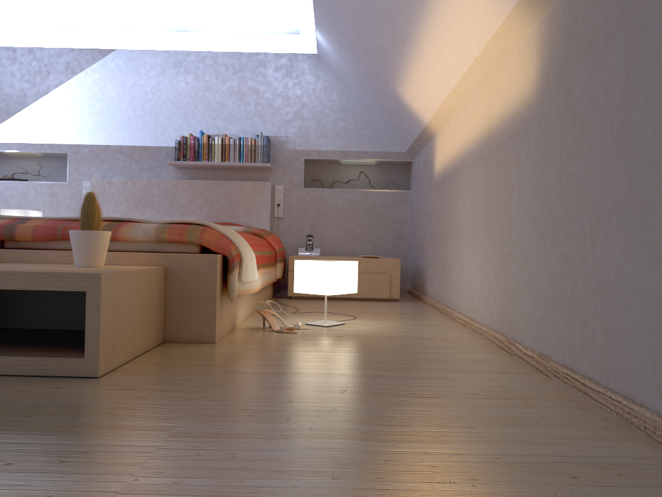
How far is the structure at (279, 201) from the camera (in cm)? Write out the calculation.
Edges: (278, 185), (278, 217)
Actual size ≈ 29.7 cm
Apparent size = 217 − 185 = 32 px
Focal length ≈ 570 px
Depth = focal length × actual size ÷ apparent size = 570 × 29.7 ÷ 32 = 529.0 cm
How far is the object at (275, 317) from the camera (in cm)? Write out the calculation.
Edges: (259, 302), (294, 332)
Actual size ≈ 22.0 cm
Apparent size = √((294 − 259)² + (332 − 302)²) = 46 px
Depth = focal length × actual size ÷ apparent size = 570 × 22.0 ÷ 46 = 272.6 cm
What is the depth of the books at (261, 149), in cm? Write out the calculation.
Edges: (259, 132), (259, 163)
Actual size ≈ 27.6 cm
Apparent size = 163 − 132 = 31 px
Depth = focal length × actual size ÷ apparent size = 570 × 27.6 ÷ 31 = 507.5 cm
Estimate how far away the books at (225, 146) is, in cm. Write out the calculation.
Edges: (225, 134), (225, 161)
Actual size ≈ 24.9 cm
Apparent size = 161 − 134 = 27 px
Depth = focal length × actual size ÷ apparent size = 570 × 24.9 ÷ 27 = 525.7 cm
